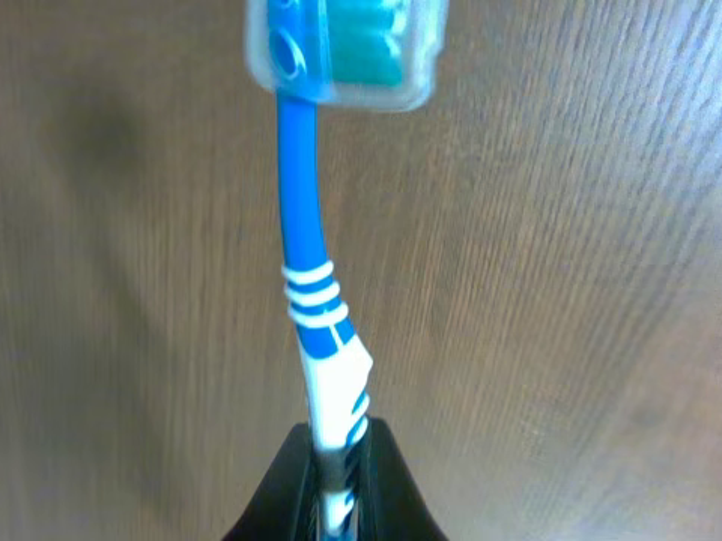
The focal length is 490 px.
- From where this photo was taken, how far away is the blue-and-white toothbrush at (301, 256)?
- Close to 7.9 centimeters.
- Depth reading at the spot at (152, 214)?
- Roughly 19.2 centimeters from the viewpoint.
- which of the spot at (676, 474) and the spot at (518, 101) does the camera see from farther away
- The spot at (676, 474) is further.
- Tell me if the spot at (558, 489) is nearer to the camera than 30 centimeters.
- yep
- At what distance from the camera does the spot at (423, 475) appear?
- 21.4 centimeters from the camera.
